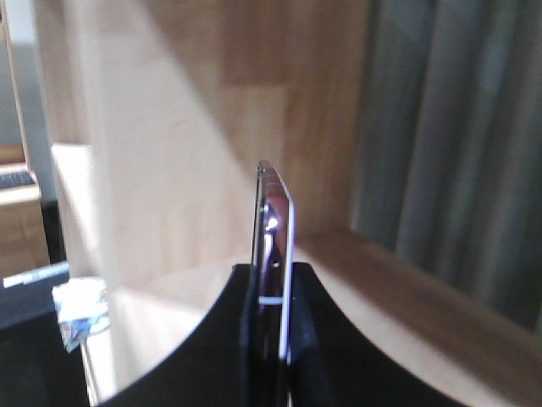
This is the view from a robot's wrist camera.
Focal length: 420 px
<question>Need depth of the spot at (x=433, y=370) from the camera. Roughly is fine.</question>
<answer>~0.33 m</answer>
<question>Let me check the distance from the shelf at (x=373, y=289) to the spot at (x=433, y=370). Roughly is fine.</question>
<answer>~0.12 m</answer>
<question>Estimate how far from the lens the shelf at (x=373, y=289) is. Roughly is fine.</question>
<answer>~0.43 m</answer>
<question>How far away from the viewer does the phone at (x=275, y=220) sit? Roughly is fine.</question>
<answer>~0.10 m</answer>
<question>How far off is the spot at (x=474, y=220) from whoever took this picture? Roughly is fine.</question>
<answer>~0.53 m</answer>
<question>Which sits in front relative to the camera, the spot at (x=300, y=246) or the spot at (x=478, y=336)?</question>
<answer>the spot at (x=478, y=336)</answer>
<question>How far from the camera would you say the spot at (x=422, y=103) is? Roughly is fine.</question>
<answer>~0.55 m</answer>
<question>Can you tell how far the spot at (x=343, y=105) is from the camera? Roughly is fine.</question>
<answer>~0.51 m</answer>
